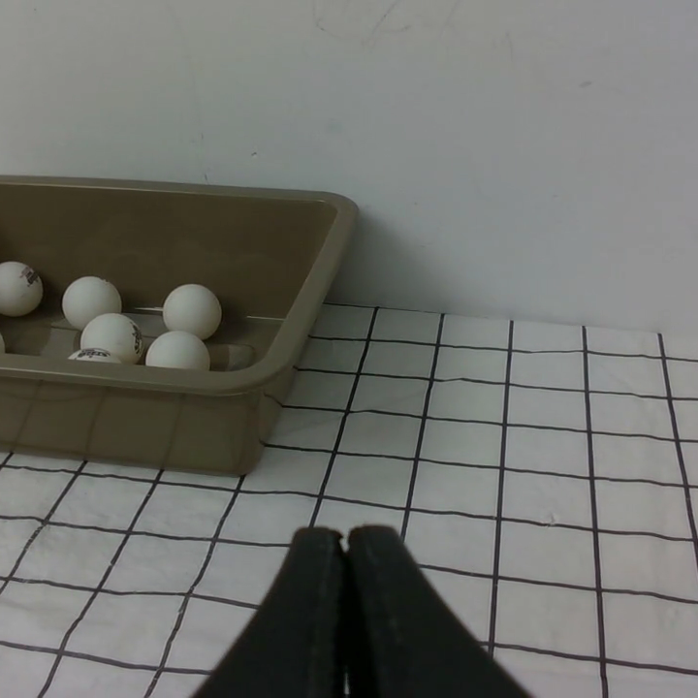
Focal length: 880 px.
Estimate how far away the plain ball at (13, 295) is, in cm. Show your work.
True size: about 4.0 cm
Edges: (13, 261), (13, 316)
Size in the image = 316 - 261 = 55 px
Distance = focal length * true size / size in the image = 880 * 4.0 / 55 = 64.0 cm
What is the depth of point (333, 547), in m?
0.107
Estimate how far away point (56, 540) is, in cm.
46.7
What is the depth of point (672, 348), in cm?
58.7
